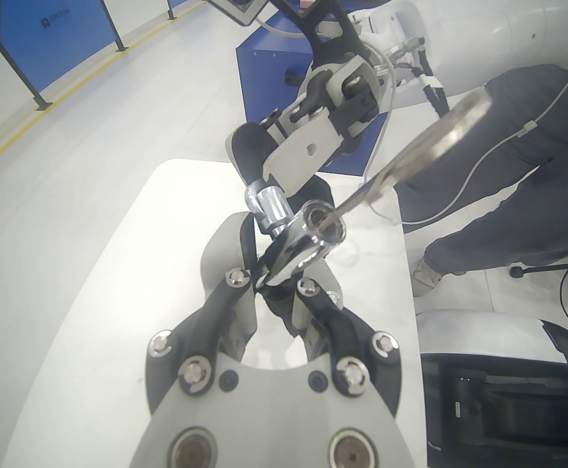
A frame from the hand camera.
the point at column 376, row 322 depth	34 cm
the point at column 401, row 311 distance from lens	35 cm
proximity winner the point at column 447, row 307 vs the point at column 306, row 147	the point at column 306, row 147
